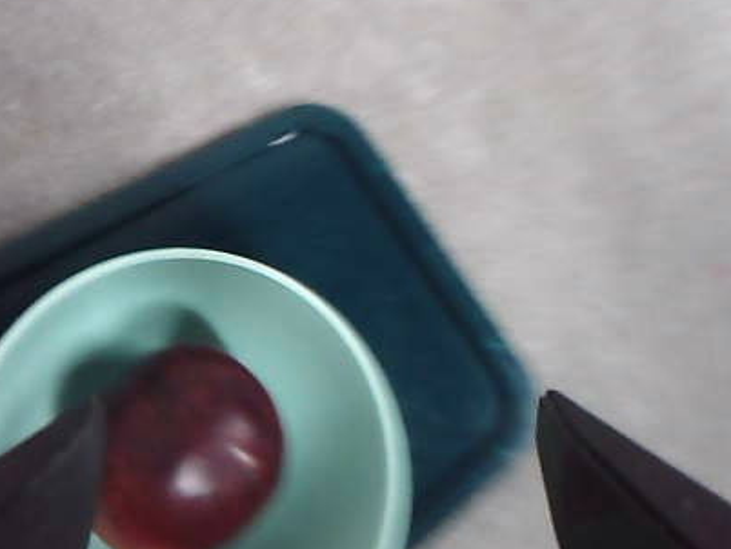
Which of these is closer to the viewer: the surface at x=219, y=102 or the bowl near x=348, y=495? The bowl near x=348, y=495.
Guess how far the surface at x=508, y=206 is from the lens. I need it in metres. 0.37 m.
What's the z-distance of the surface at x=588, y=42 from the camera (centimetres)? 42 cm.
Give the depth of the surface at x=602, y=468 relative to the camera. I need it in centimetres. 10 cm.
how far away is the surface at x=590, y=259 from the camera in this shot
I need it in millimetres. 376 mm.
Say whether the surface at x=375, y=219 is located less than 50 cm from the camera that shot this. Yep.
